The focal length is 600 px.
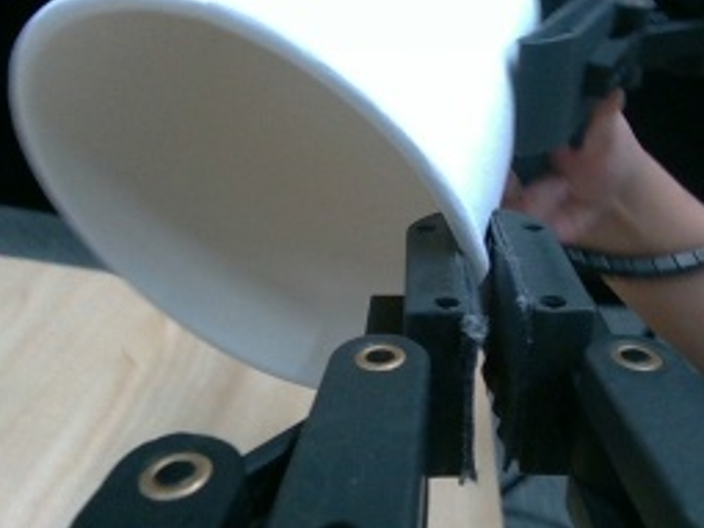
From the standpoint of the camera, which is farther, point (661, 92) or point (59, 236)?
point (59, 236)

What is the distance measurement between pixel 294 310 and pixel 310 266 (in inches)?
0.53

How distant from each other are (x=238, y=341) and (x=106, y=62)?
81mm

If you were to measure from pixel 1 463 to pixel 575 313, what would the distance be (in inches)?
14.29

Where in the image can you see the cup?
(288, 145)

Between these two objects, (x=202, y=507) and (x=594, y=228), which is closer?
(x=202, y=507)

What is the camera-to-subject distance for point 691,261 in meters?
0.268

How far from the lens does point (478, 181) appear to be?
0.294ft

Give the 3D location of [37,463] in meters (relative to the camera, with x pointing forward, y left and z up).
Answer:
(0.348, 0.169, -0.108)

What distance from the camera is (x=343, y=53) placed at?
0.250ft

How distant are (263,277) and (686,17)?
0.415 ft

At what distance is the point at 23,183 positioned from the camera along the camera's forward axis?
1432 millimetres

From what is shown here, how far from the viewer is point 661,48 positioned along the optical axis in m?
0.135

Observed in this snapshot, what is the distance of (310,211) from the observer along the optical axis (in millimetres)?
163

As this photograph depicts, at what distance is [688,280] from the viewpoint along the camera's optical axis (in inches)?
11.00

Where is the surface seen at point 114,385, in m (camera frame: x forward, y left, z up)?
(0.404, 0.150, -0.077)

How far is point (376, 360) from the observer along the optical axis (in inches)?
2.90

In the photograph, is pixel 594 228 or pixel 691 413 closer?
pixel 691 413
